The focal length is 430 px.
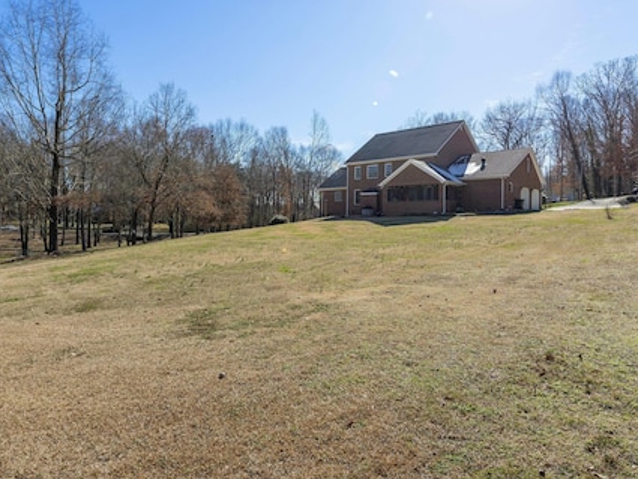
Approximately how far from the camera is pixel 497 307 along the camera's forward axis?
715cm

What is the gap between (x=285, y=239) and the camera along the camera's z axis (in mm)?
20102

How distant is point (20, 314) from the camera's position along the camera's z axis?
8.29 m

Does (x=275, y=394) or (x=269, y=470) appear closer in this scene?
(x=269, y=470)

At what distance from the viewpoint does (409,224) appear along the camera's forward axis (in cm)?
2530

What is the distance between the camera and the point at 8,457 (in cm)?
326

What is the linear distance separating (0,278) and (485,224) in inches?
817

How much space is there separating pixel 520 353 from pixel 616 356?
953 mm

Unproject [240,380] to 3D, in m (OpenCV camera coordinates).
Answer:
(-0.84, 1.48, 4.61)

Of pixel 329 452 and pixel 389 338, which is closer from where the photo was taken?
pixel 329 452

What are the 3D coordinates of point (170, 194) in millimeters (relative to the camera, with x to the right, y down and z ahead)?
(-10927, -3321, 31130)

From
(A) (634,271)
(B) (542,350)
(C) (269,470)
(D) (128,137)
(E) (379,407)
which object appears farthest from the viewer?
(D) (128,137)

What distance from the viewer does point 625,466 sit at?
3.05 metres

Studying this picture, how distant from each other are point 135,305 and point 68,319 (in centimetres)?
126

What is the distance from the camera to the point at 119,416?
3870 millimetres

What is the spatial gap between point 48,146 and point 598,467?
90.0ft

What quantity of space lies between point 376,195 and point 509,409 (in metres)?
33.0

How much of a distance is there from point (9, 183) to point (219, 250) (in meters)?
17.3

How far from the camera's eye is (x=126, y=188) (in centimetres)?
3311

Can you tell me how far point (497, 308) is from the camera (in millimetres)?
7057

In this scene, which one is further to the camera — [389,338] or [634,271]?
[634,271]

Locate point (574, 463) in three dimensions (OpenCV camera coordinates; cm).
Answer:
(172, 151, 309)

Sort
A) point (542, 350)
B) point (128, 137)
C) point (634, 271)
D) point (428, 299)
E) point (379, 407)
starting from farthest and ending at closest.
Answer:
point (128, 137) > point (634, 271) > point (428, 299) > point (542, 350) > point (379, 407)
